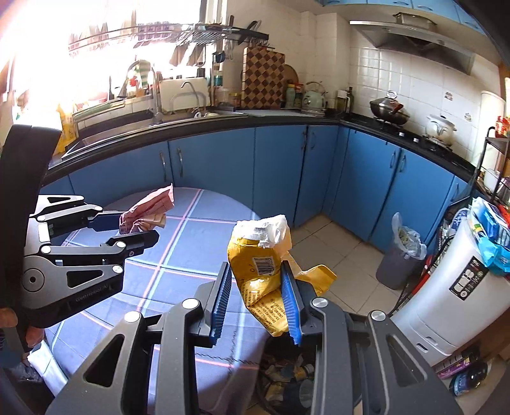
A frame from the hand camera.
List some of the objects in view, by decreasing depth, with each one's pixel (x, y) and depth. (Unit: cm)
1. kettle: [314, 101], 125.6 cm
2. checkered wooden cutting board: [263, 86], 107.3 cm
3. gray trash can: [396, 266], 87.2 cm

